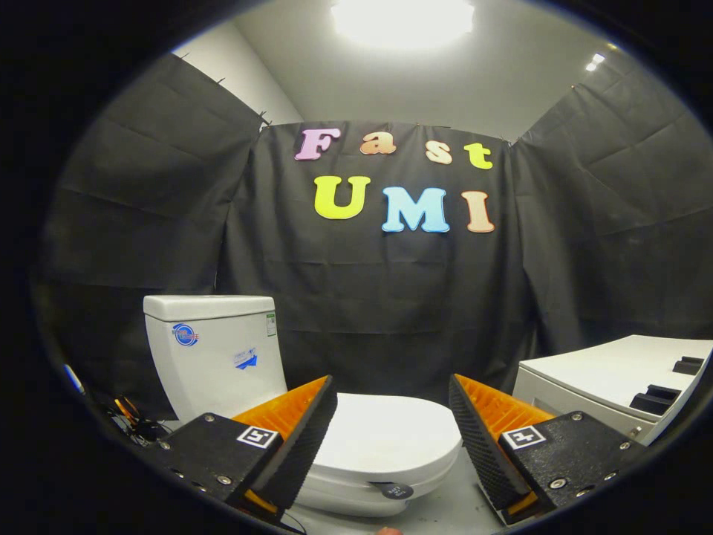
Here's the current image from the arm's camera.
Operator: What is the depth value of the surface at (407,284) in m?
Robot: 1.23
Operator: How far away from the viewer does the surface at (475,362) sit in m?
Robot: 1.13
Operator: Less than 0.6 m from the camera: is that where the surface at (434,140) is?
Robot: No
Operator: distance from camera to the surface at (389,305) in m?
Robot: 1.23
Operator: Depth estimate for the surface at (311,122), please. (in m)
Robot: 1.55
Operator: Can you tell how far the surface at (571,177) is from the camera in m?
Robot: 0.72
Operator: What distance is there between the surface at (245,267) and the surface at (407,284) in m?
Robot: 0.91
